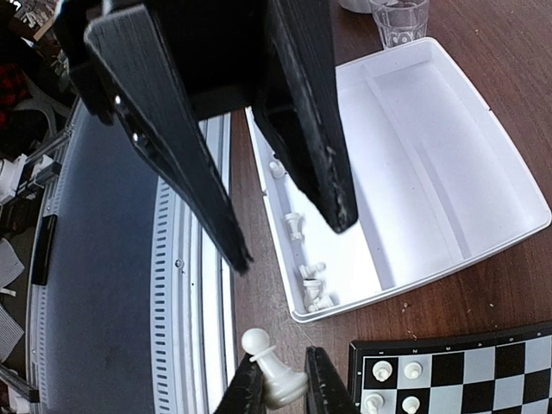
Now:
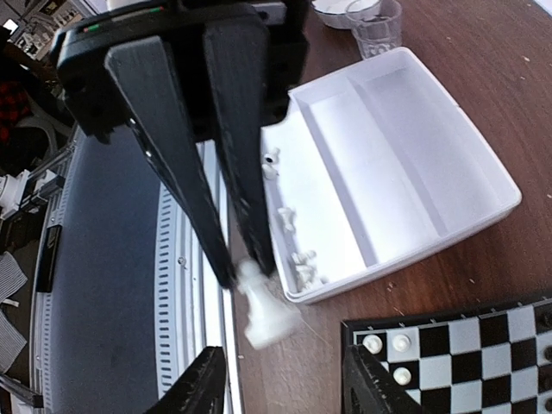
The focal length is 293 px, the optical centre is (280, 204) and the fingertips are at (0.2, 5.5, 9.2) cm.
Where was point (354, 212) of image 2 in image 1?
[370, 221]
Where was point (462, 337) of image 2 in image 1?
[477, 365]
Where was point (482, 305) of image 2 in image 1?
[500, 334]
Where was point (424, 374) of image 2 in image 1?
[434, 403]
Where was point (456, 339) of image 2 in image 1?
[470, 367]
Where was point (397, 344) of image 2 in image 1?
[408, 371]
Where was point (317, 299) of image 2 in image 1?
[325, 318]
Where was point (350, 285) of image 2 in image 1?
[362, 305]
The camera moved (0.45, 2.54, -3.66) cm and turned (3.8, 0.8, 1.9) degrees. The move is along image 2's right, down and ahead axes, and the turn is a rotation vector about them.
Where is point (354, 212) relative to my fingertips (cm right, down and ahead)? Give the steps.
Match in image 1: (370, 221)
Lens distortion: small
Corrected for the turn = (370, 221) rotated by (-3.8, -0.8, -1.9) degrees = (367, 238)
Shift in y = 238 - 212 = 26 px
Pixels from centre = 238 - 204 = 34 px
Depth = (focal length · move down - pixels from centre · move ahead) / shift = (293 · 2.54 - 34 · (-3.66)) / 26 = (744.22 - (-124.44)) / 26 = 868.66 / 26 = 33.4 cm
Right of the camera ≈ 8.7 cm
Down from the camera ≈ 0.9 cm
Offset = (right, down, depth) - fingertips = (8.7, 0.9, 33.4) - (0.2, 5.5, 9.2) = (8.5, -4.6, 24.2) cm
If I closed now, would that point be between the fingertips? no
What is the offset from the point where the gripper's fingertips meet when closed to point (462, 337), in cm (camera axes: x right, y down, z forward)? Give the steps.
Match in image 1: (477, 365)
Lens distortion: too large to triangulate
Depth by eye ≈ 22.5 cm
Right of the camera ≈ 17.6 cm
Down from the camera ≈ 12.8 cm
Offset = (right, down, depth) - fingertips = (17.6, 12.8, 22.5) - (0.2, 5.5, 9.2) = (17.4, 7.3, 13.3) cm
If I closed now, would that point be between the fingertips? no
